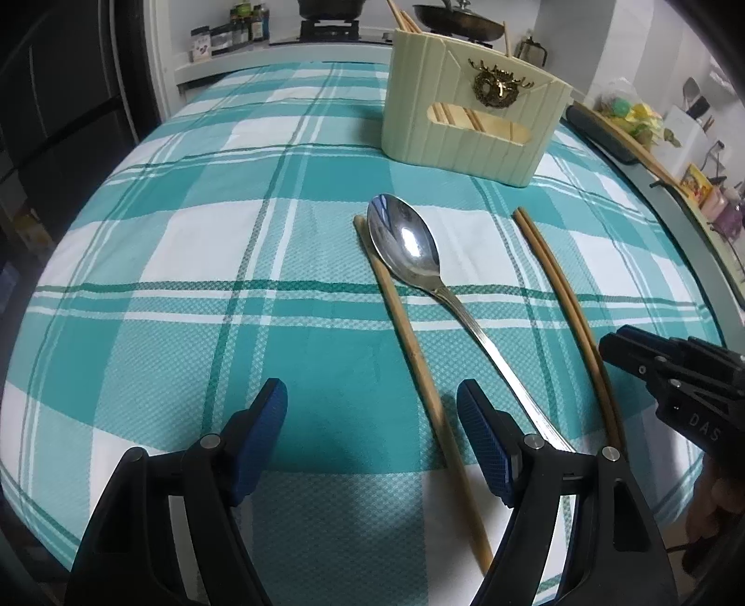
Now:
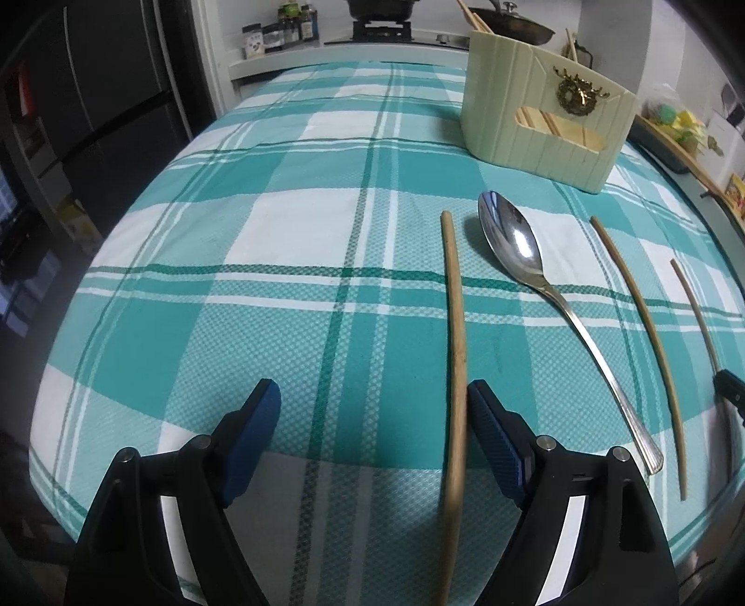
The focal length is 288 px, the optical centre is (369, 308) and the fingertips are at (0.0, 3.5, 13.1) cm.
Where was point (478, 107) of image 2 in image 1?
[391, 106]
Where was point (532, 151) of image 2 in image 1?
[448, 147]
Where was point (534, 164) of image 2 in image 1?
[450, 161]
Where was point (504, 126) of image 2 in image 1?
[416, 124]
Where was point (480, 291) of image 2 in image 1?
[364, 297]
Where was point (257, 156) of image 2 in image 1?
[180, 170]
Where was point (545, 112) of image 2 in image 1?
[464, 107]
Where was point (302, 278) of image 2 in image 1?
[200, 292]
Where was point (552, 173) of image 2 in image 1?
[472, 168]
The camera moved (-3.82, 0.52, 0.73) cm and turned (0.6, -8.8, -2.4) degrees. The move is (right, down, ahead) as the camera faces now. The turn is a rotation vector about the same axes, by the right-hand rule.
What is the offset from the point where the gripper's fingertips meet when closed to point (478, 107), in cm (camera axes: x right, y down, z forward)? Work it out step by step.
Same point in image 1: (391, 106)
Lens distortion: too large to triangulate
Depth by eye ≈ 19.3 cm
Right of the camera ≈ 9.5 cm
Down from the camera ≈ -17.6 cm
From the fingertips = (right, down, depth) - fingertips = (9.5, -17.6, 19.3) - (0.0, 3.5, 13.1) = (9.5, -21.1, 6.2) cm
If I closed now, would that point be between the fingertips? no
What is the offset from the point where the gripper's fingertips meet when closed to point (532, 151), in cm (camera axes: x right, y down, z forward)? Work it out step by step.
Same point in image 1: (448, 147)
Lens distortion: too large to triangulate
Depth by eye ≈ 19.9 cm
Right of the camera ≈ 14.6 cm
Down from the camera ≈ -14.1 cm
From the fingertips = (right, down, depth) - fingertips = (14.6, -14.1, 19.9) - (0.0, 3.5, 13.1) = (14.6, -17.6, 6.8) cm
If I closed now, would that point be between the fingertips? no
